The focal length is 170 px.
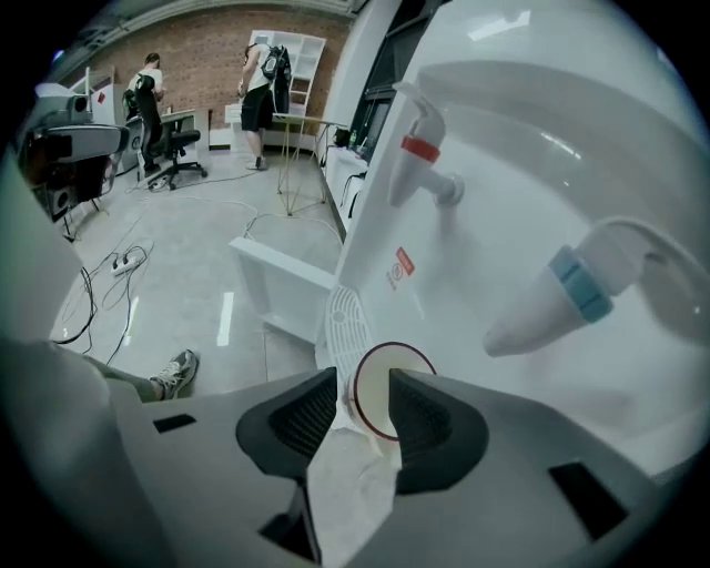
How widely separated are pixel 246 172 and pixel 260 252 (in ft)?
6.200

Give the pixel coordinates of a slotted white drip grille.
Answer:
(337, 323)

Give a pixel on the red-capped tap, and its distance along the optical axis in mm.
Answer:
(422, 148), 84 mm

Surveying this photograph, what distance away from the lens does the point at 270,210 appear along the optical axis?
1145 mm

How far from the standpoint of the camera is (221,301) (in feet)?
2.015

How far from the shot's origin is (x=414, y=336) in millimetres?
167

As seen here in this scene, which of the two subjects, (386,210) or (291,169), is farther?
(291,169)

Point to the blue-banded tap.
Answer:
(571,291)

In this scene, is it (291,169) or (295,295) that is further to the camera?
(291,169)

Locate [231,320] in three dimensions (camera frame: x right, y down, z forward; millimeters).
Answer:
(-528, 148, 584)

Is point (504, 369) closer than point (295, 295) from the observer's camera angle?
Yes

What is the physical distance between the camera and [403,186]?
0.341ft

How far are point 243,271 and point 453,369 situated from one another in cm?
50.8

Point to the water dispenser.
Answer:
(534, 200)

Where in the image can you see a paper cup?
(376, 392)

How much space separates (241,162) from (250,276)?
2.289 m

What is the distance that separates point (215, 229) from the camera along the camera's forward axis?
0.858 m

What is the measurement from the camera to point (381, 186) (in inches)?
6.64

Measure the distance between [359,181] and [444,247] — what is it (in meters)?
1.029

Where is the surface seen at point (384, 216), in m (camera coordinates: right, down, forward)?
(0.029, -0.080, 0.191)

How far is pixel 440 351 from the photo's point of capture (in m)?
0.135

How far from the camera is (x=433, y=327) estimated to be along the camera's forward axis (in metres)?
0.146
